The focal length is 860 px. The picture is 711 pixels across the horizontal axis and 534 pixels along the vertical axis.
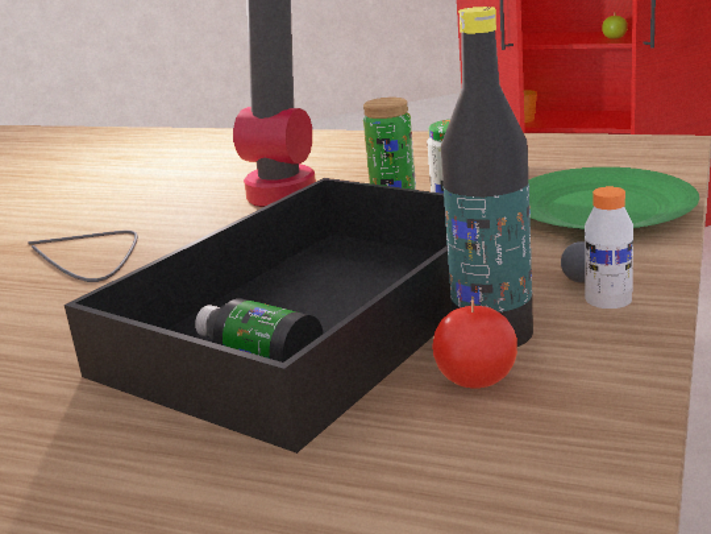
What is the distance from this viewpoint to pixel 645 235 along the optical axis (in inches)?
38.80

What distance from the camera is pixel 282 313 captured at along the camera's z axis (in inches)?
30.15

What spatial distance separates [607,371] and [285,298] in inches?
14.00

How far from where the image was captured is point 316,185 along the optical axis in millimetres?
1045

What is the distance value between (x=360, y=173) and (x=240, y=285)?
41.0 centimetres

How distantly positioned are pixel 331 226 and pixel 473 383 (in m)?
0.42

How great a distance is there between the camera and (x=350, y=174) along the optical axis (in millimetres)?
1315

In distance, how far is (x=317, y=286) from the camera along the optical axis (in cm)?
94.4

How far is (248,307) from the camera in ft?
2.57

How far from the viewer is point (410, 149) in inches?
42.81

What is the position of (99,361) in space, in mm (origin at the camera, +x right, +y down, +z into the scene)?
(-230, 85, 794)

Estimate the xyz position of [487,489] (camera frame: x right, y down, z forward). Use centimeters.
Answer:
(9.3, 15.7, 60.8)

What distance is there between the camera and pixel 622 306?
830 millimetres

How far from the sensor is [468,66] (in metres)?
0.70

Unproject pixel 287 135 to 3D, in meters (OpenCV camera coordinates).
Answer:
(-0.092, -0.179, 1.168)

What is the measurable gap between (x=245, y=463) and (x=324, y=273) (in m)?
0.34

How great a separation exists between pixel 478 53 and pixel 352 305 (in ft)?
1.02

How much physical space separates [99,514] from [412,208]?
0.50 m
